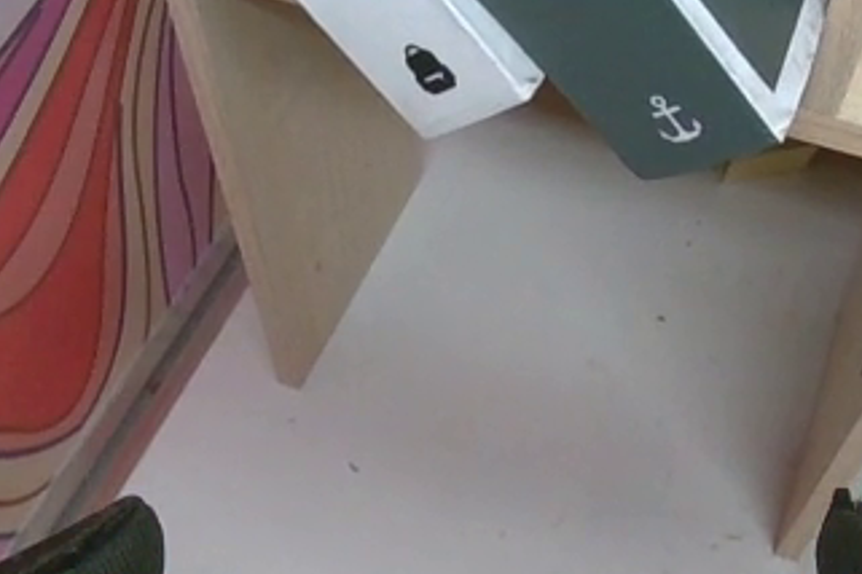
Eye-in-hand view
[INFO] end effector to the book at (431, 46) axial (metres): 0.120
[INFO] lateral correction for the book at (431, 46) (metres; count right as positive): -0.013
